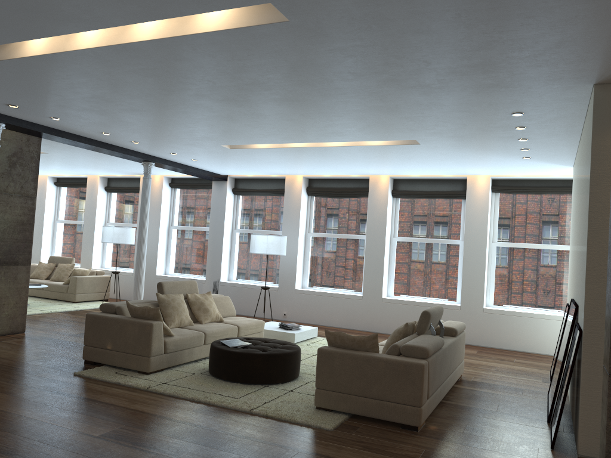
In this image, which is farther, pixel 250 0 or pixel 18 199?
pixel 18 199

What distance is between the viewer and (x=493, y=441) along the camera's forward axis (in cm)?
441

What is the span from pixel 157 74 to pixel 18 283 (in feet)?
15.0

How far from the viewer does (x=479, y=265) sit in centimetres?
937

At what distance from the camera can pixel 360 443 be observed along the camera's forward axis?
4170 mm

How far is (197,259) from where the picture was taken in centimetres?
1231

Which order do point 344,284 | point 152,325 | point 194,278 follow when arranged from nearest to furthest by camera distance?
point 152,325 → point 344,284 → point 194,278

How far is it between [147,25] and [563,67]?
125 inches

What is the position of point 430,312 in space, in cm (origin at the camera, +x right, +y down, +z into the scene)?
(131, 88, 557)

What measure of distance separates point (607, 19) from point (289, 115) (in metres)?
3.43

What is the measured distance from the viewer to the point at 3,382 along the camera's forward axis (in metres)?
5.19

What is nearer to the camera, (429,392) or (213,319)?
(429,392)

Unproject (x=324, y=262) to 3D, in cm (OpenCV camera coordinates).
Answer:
(40, 70, 1097)

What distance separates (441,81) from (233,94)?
2.04 metres

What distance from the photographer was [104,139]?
8233 mm

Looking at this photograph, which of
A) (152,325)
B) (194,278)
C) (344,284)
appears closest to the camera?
(152,325)

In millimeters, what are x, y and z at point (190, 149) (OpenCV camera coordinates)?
(-1885, -1291, 8641)

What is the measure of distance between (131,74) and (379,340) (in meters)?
6.18

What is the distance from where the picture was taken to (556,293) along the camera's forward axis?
9136mm

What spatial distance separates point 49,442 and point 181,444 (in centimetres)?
92

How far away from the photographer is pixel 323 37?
3.74 meters

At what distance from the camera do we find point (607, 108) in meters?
4.27

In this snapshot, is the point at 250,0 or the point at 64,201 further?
the point at 64,201
